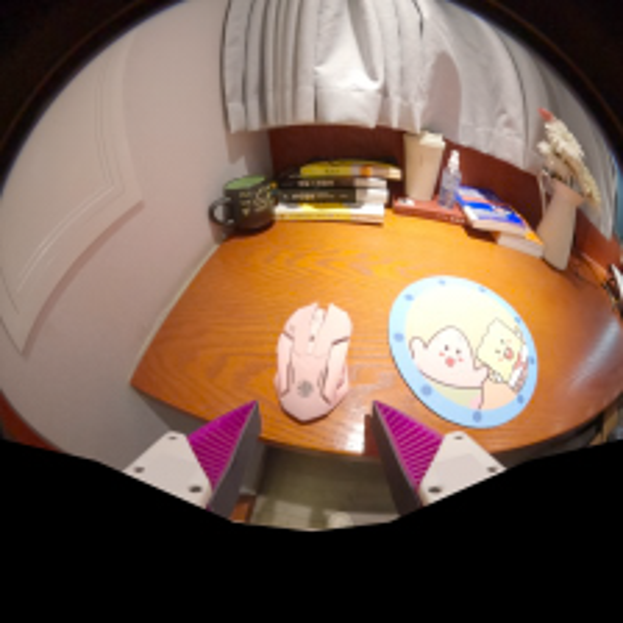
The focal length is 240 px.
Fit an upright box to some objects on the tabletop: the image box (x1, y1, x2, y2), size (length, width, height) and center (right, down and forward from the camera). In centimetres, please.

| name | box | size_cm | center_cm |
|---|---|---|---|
| pink computer mouse | [275, 303, 353, 423] | [11.6, 6.6, 3.9] | [0.1, 4.4, 22.6] |

